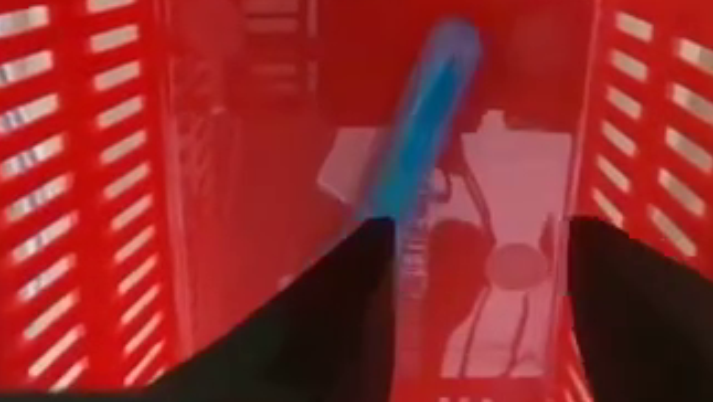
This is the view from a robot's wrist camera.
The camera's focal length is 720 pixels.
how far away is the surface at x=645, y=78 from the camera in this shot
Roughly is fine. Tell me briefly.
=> The camera is 12 cm from the surface at x=645, y=78.
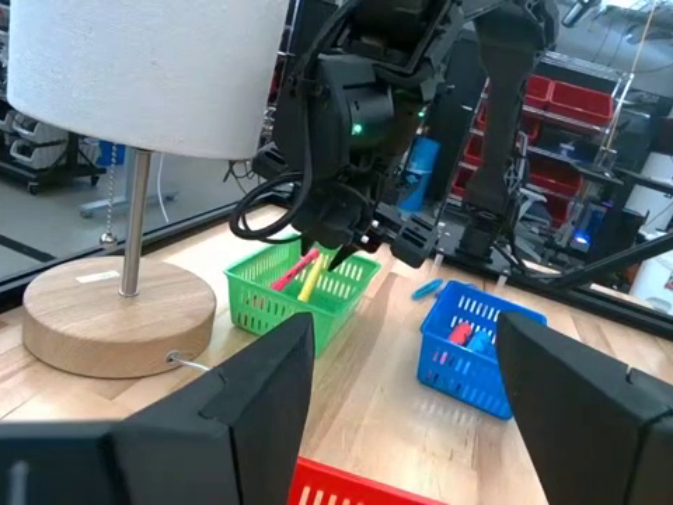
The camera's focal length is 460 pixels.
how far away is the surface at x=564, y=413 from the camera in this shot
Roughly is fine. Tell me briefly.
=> The camera is 7 cm from the surface at x=564, y=413.
